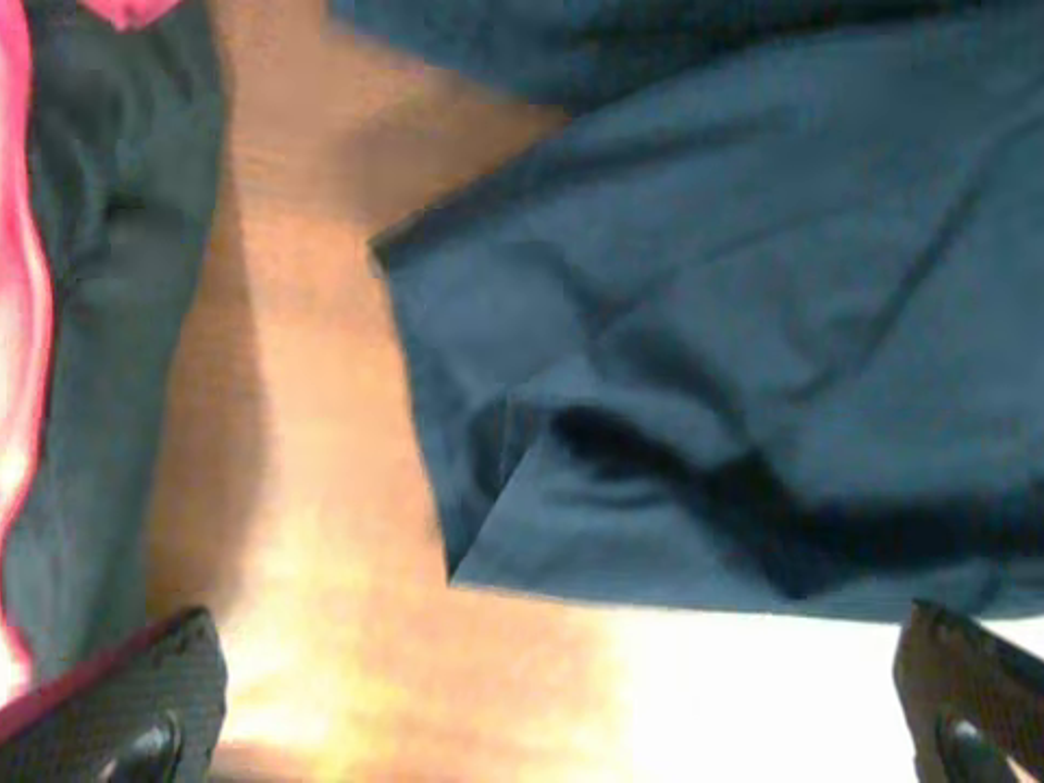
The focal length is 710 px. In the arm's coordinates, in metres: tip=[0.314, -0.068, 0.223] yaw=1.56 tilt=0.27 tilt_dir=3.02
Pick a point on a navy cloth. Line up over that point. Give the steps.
Navy cloth: at (831, 318)
Where the gripper would land: (546, 373)
Error right in the image: about 0.133 m
Error up in the image: about 0.025 m
Image right, in the arm's axes = (cos(yaw), sin(yaw)) = (cos(1.56), sin(1.56)) = (0.011, 1.000)
Image up, in the arm's axes = (-sin(yaw), cos(yaw)) = (-1.000, 0.011)
Move = error right * image right + error up * image up = 0.133 * (0.011, 1.000) + 0.025 * (-1.000, 0.011) = (-0.024, 0.133) m
New position = tip + move = (0.314, -0.068) + (-0.024, 0.133) = (0.290, 0.065) m
Length of the move = sqrt((-0.024)^2 + 0.133^2) = 0.135 m
Already lined up (within 0.02 m)? 0.135 >= 0.02, so no
